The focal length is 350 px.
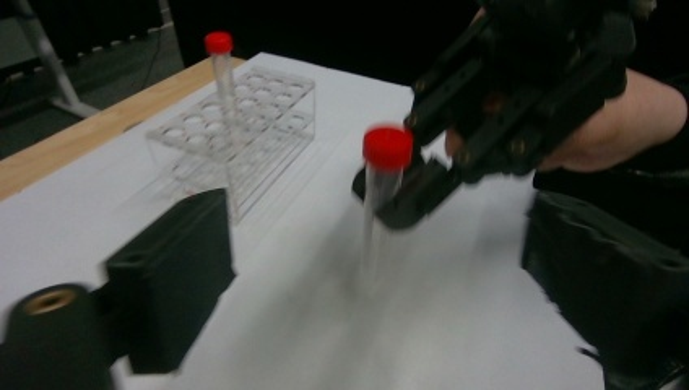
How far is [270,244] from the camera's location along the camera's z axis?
0.301 meters

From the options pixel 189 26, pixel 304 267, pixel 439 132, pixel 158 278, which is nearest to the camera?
pixel 158 278

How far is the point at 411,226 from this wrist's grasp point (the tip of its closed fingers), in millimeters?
61

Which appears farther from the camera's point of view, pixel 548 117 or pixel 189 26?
pixel 189 26

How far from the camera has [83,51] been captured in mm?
1945

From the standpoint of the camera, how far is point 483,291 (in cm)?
27.7

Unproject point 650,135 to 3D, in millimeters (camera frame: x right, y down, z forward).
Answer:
(177, -35, 202)

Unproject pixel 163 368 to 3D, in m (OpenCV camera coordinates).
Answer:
(-0.037, 0.035, 0.071)

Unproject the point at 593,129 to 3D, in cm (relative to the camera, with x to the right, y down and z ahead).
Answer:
(12.1, -3.2, 17.0)

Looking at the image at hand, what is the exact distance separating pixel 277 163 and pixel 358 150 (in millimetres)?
94

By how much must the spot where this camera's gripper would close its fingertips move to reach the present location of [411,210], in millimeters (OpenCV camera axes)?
(21, -1, 49)

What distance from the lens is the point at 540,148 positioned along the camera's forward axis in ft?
0.489

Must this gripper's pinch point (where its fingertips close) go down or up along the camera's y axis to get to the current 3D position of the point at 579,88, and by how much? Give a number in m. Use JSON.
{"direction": "up", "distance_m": 0.051}

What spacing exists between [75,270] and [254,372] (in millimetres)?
167

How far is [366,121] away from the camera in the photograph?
45.7 centimetres

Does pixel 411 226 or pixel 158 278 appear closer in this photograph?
pixel 158 278

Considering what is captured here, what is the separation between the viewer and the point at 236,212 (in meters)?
0.315

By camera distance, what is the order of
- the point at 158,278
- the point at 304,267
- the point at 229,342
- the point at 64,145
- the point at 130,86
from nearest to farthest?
the point at 158,278, the point at 229,342, the point at 304,267, the point at 64,145, the point at 130,86

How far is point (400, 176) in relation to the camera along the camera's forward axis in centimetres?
16.2

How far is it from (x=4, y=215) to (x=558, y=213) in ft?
1.364

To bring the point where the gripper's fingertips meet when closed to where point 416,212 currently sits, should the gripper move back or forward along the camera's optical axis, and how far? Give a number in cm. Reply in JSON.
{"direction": "forward", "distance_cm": 5.2}

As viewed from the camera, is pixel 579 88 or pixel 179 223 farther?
pixel 579 88

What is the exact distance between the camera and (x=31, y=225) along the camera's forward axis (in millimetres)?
302

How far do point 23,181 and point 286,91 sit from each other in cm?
29.4

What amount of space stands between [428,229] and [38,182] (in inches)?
14.82

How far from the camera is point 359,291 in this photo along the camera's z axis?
0.890 feet

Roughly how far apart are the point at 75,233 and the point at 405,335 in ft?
0.931
